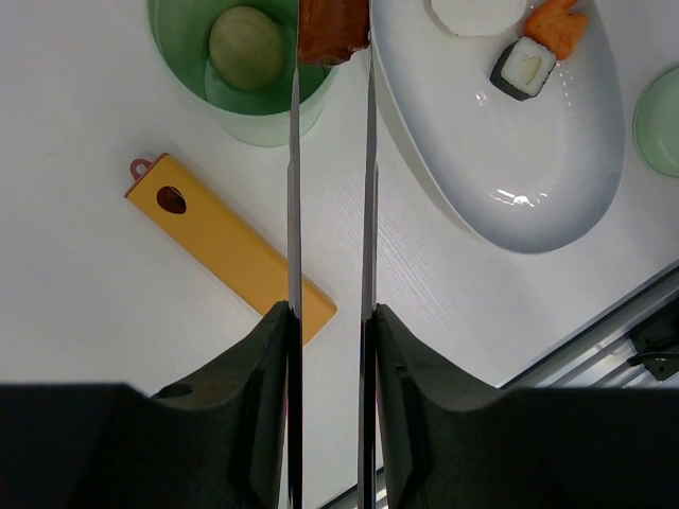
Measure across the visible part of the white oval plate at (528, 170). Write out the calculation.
Physical size ~ 20.0 cm
Opposite edges: (405, 126), (624, 126)
Apparent size = 624 - 405 = 219 px
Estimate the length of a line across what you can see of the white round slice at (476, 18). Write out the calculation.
Physical size ~ 7.3 cm
Opposite edges: (438, 18), (521, 18)
Apparent size = 521 - 438 = 83 px
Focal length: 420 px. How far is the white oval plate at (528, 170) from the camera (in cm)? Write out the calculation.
Depth = focal length * physical size / apparent size = 420 * 20.0 / 219 = 38.4 cm
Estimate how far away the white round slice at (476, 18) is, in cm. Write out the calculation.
Depth = focal length * physical size / apparent size = 420 * 7.3 / 83 = 36.9 cm
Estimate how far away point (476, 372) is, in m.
0.431
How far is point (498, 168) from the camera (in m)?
0.390
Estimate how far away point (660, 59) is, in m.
0.397
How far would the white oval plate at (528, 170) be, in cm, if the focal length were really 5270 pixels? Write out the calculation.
Depth = focal length * physical size / apparent size = 5270 * 20.0 / 219 = 481.3 cm
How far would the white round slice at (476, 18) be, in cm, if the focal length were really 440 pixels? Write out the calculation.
Depth = focal length * physical size / apparent size = 440 * 7.3 / 83 = 38.7 cm
